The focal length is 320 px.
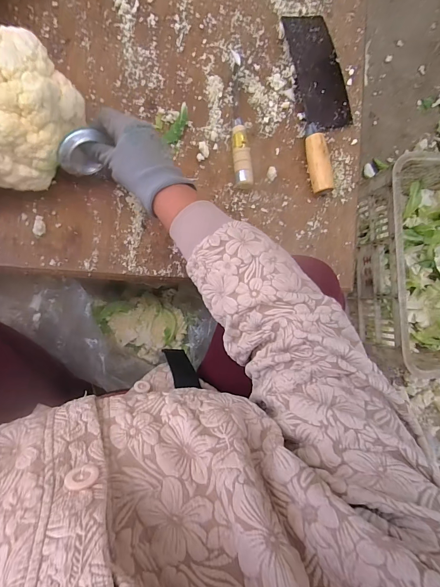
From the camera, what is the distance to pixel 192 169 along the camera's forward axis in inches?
17.63

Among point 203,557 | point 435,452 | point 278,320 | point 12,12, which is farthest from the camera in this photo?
point 435,452

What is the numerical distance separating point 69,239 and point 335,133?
416 mm

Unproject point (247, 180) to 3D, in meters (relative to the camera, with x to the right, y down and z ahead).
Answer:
(0.039, -0.157, 0.440)

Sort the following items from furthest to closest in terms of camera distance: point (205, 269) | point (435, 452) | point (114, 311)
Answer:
point (435, 452) → point (114, 311) → point (205, 269)

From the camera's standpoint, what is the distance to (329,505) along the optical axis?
0.15 meters

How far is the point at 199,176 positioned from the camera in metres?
0.45

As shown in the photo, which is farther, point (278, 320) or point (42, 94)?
point (42, 94)

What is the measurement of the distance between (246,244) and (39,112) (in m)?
0.26

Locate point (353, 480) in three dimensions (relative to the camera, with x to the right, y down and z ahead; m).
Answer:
(0.074, 0.104, 0.176)

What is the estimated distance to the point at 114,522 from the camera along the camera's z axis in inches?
6.48

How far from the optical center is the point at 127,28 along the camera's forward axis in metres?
0.43

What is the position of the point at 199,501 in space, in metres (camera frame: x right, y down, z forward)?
(-0.011, 0.114, 0.173)

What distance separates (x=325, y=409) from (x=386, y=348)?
18.91 inches

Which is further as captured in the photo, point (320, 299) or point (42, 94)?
point (42, 94)

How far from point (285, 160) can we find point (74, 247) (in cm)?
32.7

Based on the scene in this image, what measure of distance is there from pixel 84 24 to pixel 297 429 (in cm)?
55.0

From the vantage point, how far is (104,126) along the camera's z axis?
0.35 metres

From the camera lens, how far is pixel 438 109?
32.24 inches

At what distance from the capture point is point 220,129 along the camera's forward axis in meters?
0.45

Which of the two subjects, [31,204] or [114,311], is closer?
[31,204]

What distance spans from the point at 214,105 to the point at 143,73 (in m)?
0.10

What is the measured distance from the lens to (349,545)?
13.7 cm
